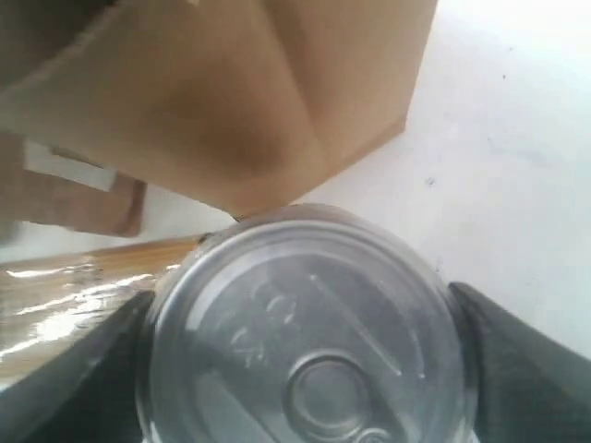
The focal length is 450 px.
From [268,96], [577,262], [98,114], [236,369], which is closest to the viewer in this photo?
[236,369]

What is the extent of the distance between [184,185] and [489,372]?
5.87 inches

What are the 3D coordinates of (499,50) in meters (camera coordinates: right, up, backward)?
(0.157, 0.114, -0.353)

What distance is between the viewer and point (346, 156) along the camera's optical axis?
311mm

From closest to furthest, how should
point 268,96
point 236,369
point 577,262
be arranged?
point 236,369 < point 268,96 < point 577,262

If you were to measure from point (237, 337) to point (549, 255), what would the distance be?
0.31 metres

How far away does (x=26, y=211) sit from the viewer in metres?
0.27

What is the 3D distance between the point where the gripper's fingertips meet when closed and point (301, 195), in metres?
0.22

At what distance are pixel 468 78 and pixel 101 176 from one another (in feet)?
0.92

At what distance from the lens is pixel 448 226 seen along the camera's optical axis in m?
0.34

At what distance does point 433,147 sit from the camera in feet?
1.14

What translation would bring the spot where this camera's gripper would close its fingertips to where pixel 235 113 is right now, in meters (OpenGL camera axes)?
(-0.022, 0.063, -0.038)

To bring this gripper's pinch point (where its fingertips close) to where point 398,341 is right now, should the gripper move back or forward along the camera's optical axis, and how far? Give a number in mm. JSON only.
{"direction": "back", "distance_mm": 36}

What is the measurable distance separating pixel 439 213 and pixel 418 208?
0.049ft

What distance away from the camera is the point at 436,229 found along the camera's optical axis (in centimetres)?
33.6

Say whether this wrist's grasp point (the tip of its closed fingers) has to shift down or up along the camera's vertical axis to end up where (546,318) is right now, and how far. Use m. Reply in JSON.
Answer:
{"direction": "down", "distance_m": 0.051}

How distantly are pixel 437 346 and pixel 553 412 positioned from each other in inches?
0.90

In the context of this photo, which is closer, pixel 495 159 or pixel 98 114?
pixel 98 114

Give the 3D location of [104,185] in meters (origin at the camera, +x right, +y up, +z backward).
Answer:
(-0.131, 0.009, -0.315)

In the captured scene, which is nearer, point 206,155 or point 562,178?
point 206,155

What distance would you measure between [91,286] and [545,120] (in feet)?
1.18

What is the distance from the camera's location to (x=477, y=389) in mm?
71

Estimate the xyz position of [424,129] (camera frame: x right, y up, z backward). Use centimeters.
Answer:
(9.9, 5.2, -35.0)

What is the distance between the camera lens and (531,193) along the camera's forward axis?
0.33m

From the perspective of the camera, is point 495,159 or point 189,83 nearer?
point 189,83

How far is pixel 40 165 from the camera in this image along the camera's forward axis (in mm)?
269

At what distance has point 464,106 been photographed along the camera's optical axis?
0.35 m
